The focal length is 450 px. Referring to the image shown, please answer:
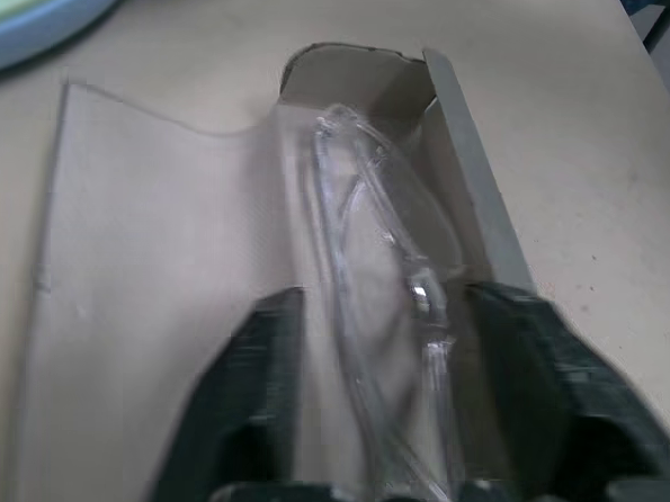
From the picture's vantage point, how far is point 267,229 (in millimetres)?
129

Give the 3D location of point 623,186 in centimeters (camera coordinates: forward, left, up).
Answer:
(15.0, -9.9, 2.2)

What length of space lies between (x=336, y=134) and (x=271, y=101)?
25 millimetres

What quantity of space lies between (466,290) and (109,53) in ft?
0.485

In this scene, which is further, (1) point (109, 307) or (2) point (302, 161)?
(2) point (302, 161)

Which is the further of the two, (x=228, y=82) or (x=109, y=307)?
(x=228, y=82)

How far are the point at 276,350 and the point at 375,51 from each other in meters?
0.108

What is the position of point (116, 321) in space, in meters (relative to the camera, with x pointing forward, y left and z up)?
(0.106, 0.052, -0.017)

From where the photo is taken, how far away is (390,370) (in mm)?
112

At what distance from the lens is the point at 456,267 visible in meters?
0.125

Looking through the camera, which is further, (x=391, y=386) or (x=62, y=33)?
(x=62, y=33)

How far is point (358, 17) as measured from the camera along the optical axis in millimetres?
173

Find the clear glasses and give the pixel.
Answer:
[373,234]

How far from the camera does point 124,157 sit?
5.22 inches

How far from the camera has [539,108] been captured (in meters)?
0.160

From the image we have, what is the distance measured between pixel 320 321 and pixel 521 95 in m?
0.114

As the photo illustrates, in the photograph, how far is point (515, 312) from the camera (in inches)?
3.26

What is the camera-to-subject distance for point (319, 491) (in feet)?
0.183
